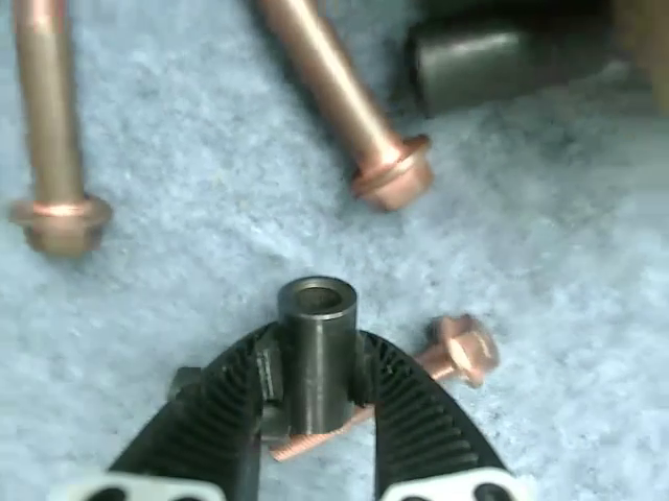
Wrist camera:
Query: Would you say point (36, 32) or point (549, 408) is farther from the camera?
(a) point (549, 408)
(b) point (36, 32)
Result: a
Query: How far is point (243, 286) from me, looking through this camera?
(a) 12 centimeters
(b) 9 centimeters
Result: a
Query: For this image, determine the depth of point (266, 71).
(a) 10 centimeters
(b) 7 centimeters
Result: a
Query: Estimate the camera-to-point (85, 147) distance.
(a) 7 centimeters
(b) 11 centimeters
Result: b
